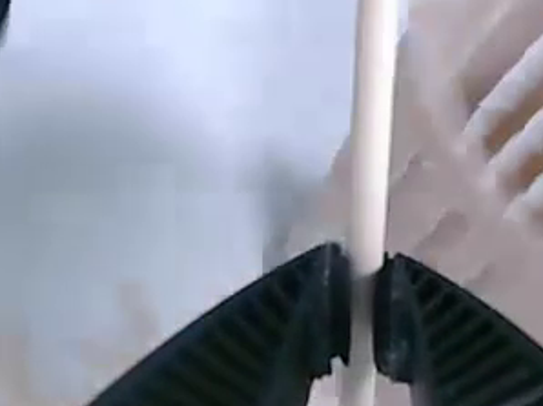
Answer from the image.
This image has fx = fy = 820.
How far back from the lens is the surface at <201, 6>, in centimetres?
35.4 cm
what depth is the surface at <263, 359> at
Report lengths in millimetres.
108 mm
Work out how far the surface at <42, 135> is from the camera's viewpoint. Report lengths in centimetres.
31.9 cm
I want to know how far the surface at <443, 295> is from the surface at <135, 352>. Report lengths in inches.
7.9 in
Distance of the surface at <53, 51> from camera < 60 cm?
Yes
